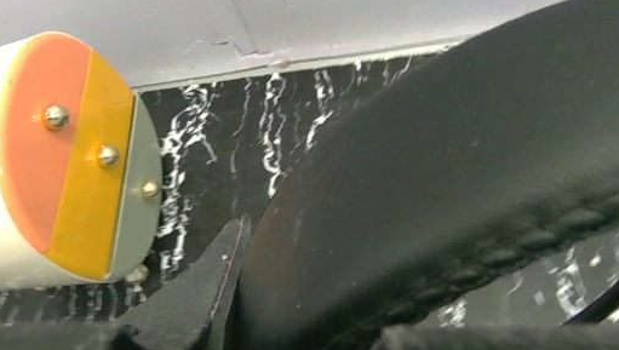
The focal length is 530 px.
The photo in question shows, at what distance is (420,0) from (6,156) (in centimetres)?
45.1

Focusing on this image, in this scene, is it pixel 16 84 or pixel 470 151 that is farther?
pixel 16 84

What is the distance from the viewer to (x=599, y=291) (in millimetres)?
465

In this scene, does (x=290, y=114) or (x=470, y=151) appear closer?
(x=470, y=151)

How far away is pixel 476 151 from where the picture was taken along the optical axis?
64 mm

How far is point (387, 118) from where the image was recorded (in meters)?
0.077

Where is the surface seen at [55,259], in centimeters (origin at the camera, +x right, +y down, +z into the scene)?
(-21.2, 7.1, 42.1)

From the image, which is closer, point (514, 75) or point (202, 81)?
point (514, 75)

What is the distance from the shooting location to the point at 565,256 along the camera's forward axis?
485 millimetres

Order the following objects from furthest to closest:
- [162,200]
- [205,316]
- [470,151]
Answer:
[162,200]
[205,316]
[470,151]

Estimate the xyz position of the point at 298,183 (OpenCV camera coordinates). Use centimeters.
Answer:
(-0.2, 0.1, 8.8)

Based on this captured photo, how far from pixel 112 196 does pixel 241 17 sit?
268 mm

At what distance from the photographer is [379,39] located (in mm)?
639

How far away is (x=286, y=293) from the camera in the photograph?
74 millimetres

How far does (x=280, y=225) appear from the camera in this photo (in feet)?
0.281

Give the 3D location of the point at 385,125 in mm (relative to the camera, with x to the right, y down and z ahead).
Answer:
(11, -7, 76)

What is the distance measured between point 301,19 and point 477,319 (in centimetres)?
38.3

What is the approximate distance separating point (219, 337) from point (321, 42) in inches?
23.73

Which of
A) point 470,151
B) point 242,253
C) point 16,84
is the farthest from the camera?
point 16,84

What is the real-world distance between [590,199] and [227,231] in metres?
0.098

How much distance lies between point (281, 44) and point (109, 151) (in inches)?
10.69

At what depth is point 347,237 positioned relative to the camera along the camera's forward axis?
0.227ft

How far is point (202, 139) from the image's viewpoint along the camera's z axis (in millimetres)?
646
